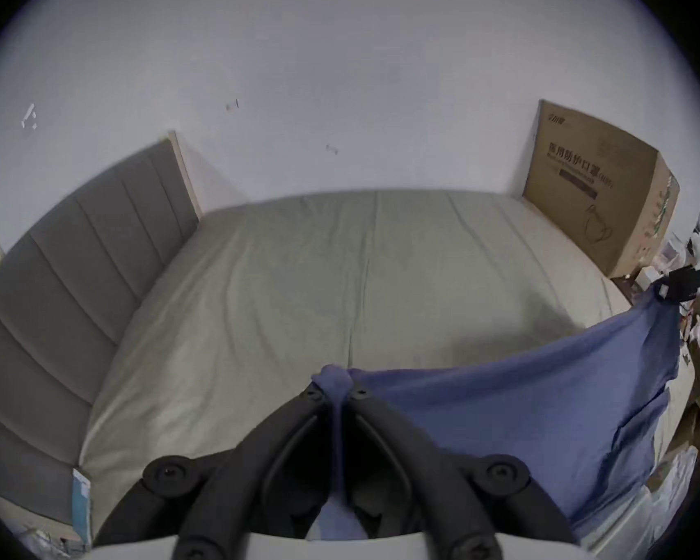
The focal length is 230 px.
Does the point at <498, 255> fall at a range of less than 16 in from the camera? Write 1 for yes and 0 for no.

0

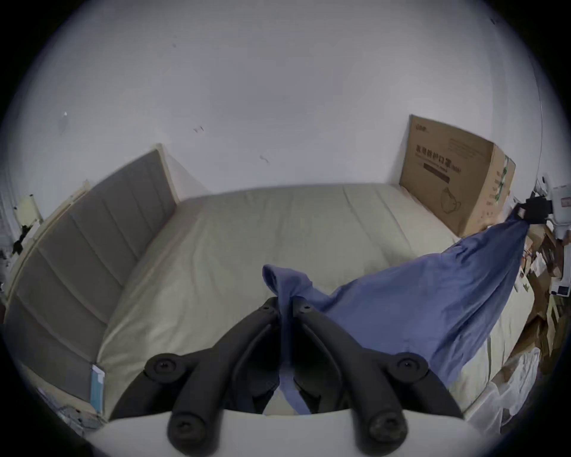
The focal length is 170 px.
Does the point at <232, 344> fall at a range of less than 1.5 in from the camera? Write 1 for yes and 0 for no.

0

